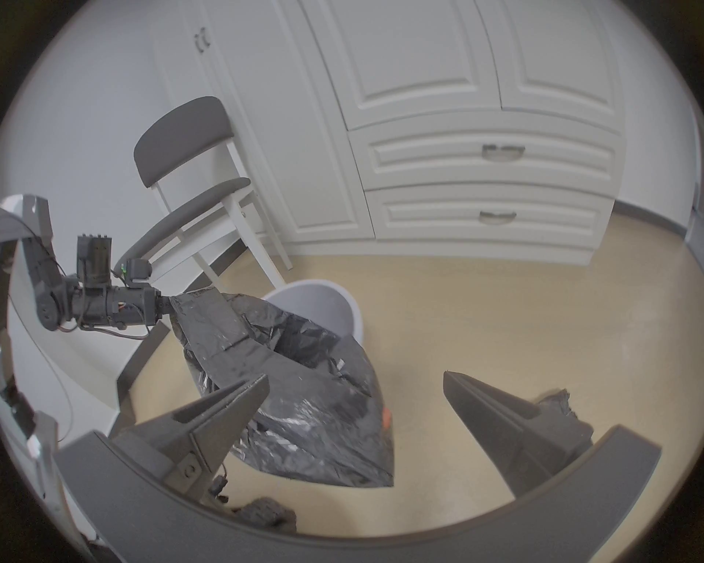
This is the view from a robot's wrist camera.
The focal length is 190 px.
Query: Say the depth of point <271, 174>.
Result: Around 627 millimeters.
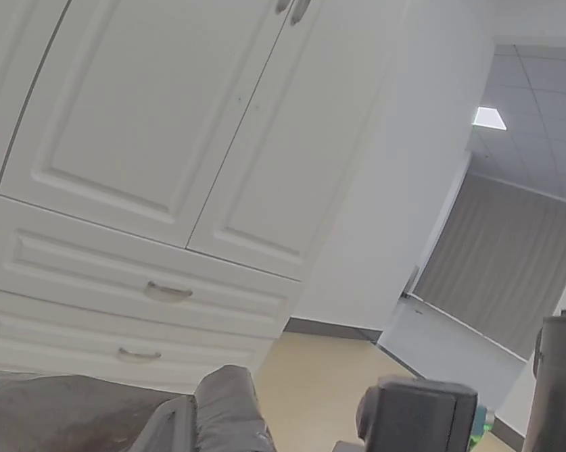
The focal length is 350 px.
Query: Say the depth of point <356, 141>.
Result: Around 941 millimeters.
